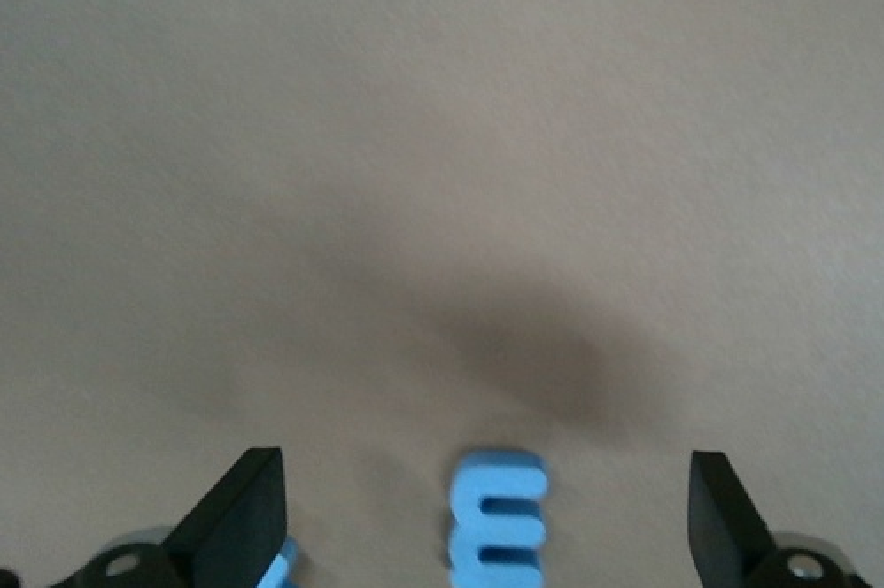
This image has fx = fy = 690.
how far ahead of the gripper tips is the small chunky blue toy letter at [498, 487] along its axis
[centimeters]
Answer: Approximately 0.5 centimeters
